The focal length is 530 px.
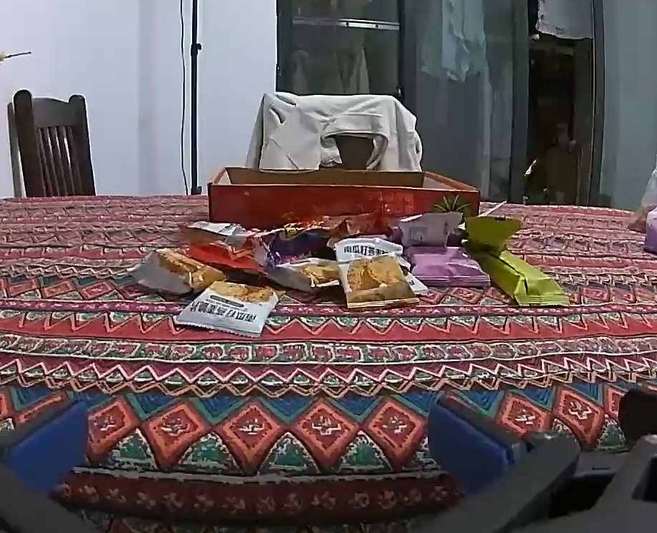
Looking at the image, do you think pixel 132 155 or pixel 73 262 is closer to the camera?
pixel 73 262

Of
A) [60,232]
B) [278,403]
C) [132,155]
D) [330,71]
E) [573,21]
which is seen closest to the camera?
[278,403]

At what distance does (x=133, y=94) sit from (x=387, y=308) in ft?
6.23

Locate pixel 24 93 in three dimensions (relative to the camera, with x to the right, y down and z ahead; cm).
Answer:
(-62.3, -36.9, 94.0)

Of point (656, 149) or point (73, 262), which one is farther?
point (656, 149)

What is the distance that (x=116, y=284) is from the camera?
17.36 inches

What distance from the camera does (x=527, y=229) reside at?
0.77m

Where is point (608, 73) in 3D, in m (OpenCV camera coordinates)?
(1.457, -0.973, 2.336)

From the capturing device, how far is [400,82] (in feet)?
7.53

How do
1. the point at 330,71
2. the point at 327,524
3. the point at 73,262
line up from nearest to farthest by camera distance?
the point at 327,524
the point at 73,262
the point at 330,71

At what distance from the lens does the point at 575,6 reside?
2.83m

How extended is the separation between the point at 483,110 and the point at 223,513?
2.89 meters

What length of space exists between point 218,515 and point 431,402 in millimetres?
123

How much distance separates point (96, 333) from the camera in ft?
1.11

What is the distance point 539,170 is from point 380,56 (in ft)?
6.77

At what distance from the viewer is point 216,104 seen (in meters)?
2.10

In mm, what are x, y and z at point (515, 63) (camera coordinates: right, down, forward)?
(906, -952, 2296)

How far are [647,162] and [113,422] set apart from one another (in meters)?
2.98

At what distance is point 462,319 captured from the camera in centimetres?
40.2

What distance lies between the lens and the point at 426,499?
0.24 meters

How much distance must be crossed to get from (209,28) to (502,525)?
225.8 centimetres

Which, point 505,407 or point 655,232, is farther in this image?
point 655,232

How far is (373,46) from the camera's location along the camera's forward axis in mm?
2440
